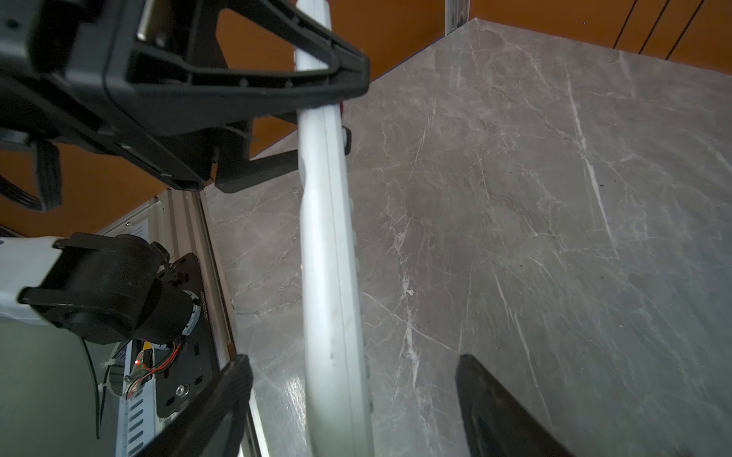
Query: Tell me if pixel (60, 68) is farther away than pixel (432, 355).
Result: No
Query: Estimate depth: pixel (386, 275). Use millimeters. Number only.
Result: 308
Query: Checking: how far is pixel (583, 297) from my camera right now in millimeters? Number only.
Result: 244
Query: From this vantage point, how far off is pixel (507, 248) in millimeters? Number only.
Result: 288
